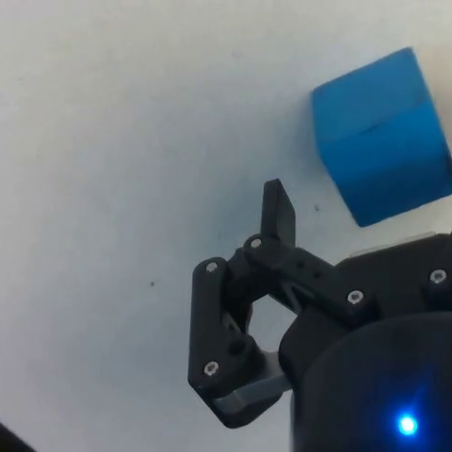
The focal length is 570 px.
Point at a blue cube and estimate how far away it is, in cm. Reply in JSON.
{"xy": [383, 137], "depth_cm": 22.7}
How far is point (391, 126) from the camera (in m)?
0.22
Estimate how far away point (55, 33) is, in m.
0.25
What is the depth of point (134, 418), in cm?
44.7
